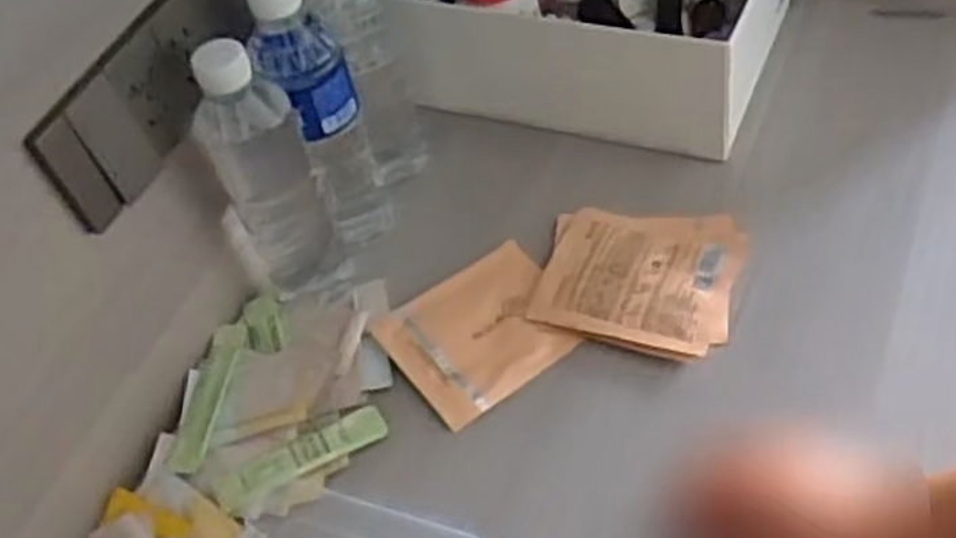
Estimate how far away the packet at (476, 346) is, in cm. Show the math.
Endpoints: (398, 368), (541, 269)
Physical size ≈ 12.2 cm
Apparent size = √((541 - 398)² + (368 - 269)²) = 174 px
Focal length ≈ 1010 px
Distance from the camera = focal length · physical size / apparent size = 1010 · 12.2 / 174 = 70.8 cm
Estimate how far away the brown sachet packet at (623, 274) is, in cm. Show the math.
Endpoints: (538, 281), (736, 281)
Physical size ≈ 13.9 cm
Apparent size = 736 - 538 = 198 px
Distance from the camera = focal length · physical size / apparent size = 1010 · 13.9 / 198 = 70.9 cm
